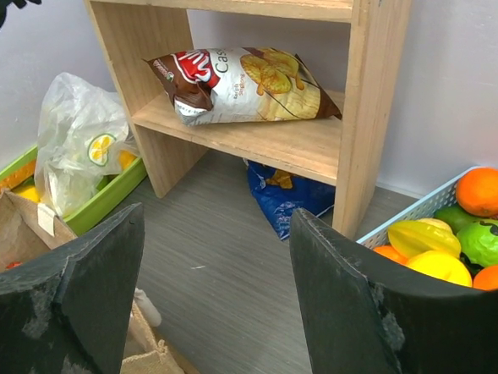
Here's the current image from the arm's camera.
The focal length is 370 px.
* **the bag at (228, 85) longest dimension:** 23 centimeters
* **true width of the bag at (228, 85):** 11 centimeters
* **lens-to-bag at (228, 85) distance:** 50 centimeters
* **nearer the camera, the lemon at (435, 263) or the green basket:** the lemon
